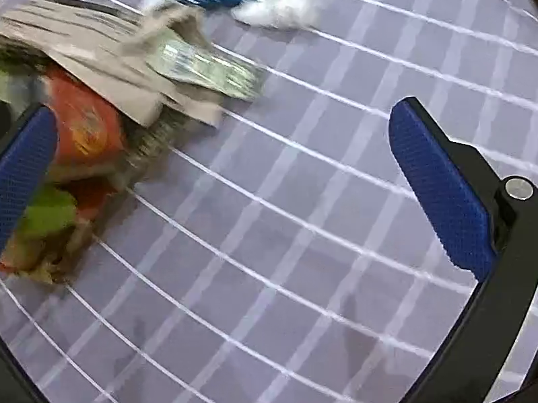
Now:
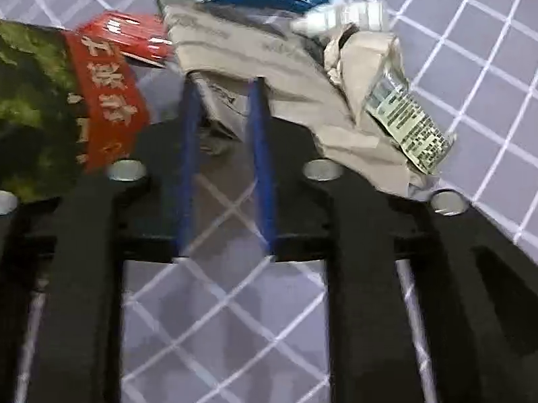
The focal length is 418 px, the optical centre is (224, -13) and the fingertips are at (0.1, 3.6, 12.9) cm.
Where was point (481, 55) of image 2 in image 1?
[415, 10]
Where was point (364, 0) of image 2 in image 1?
out of view
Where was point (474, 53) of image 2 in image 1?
[409, 9]
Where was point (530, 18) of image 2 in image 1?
out of view
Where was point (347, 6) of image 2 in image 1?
out of view
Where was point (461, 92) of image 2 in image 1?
[397, 42]
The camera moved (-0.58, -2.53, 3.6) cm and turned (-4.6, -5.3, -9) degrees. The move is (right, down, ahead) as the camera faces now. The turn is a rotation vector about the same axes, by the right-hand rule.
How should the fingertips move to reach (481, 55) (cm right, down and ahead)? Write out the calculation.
In image 1: (415, 10)
Lens distortion: too large to triangulate
Depth ≈ 21.6 cm
Right of the camera ≈ 15.6 cm
Down from the camera ≈ 4.2 cm
From the fingertips = (right, down, depth) − fingertips = (15.6, 4.2, 21.6) − (0.1, 3.6, 12.9) = (15.5, 0.6, 8.7) cm
Between the fingers? no
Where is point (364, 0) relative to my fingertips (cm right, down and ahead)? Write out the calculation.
In image 1: out of view, so can't triangulate
Depth ≈ 26.5 cm
Right of the camera ≈ 9.3 cm
Down from the camera ≈ 0.9 cm
From the fingertips = (right, down, depth) − fingertips = (9.3, 0.9, 26.5) − (0.1, 3.6, 12.9) = (9.2, -2.7, 13.6) cm
Between the fingers? no
